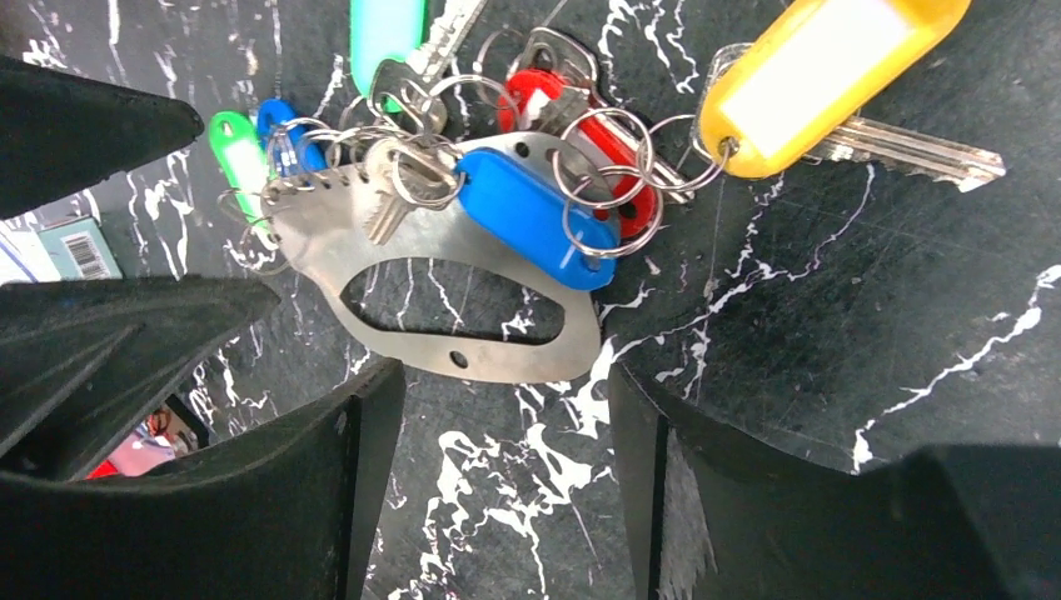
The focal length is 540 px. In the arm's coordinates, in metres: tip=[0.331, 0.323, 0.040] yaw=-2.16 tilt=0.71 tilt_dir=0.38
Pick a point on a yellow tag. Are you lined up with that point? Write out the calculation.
Yellow tag: pixel (837, 46)
Going straight down, the gripper lands at: (549, 332)
Offset right in the picture ≈ 0.062 m
Offset up in the picture ≈ 0.082 m
Picture right, in the arm's axes = (cos(yaw), sin(yaw)) = (cos(-2.16), sin(-2.16)) = (-0.556, -0.831)
Picture up, in the arm's axes = (-sin(yaw), cos(yaw)) = (0.831, -0.556)
Move = offset right × picture right + offset up × picture up = 0.062 × (-0.556, -0.831) + 0.082 × (0.831, -0.556) = (0.034, -0.097) m
Goal = tip + move = (0.331, 0.323) + (0.034, -0.097) = (0.365, 0.226) m
Distance to move = √(0.034² + (-0.097)²) = 0.103 m
Lined up (within 0.02 m)? 0.103 ≥ 0.02, so no
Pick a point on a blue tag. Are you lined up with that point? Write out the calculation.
Blue tag: pixel (509, 200)
Going straight down, the gripper lands at: (549, 332)
Offset right in the picture ≈ -0.003 m
Offset up in the picture ≈ 0.045 m
Picture right, in the arm's axes = (cos(yaw), sin(yaw)) = (cos(-2.16), sin(-2.16)) = (-0.556, -0.831)
Picture up, in the arm's axes = (-sin(yaw), cos(yaw)) = (0.831, -0.556)
Move = offset right × picture right + offset up × picture up = -0.003 × (-0.556, -0.831) + 0.045 × (0.831, -0.556) = (0.039, -0.023) m
Goal = tip + move = (0.331, 0.323) + (0.039, -0.023) = (0.370, 0.300) m
Distance to move = √(0.039² + (-0.023)²) = 0.045 m
Lined up (within 0.02 m)? 0.045 ≥ 0.02, so no
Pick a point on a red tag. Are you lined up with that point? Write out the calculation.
Red tag: pixel (532, 81)
Going straight down, the gripper lands at: (549, 332)
Offset right in the picture ≈ -0.001 m
Offset up in the picture ≈ 0.072 m
Picture right, in the arm's axes = (cos(yaw), sin(yaw)) = (cos(-2.16), sin(-2.16)) = (-0.556, -0.831)
Picture up, in the arm's axes = (-sin(yaw), cos(yaw)) = (0.831, -0.556)
Move = offset right × picture right + offset up × picture up = -0.001 × (-0.556, -0.831) + 0.072 × (0.831, -0.556) = (0.060, -0.039) m
Goal = tip + move = (0.331, 0.323) + (0.060, -0.039) = (0.391, 0.284) m
Distance to move = √(0.060² + (-0.039)²) = 0.072 m
Lined up (within 0.02 m)? 0.072 ≥ 0.02, so no
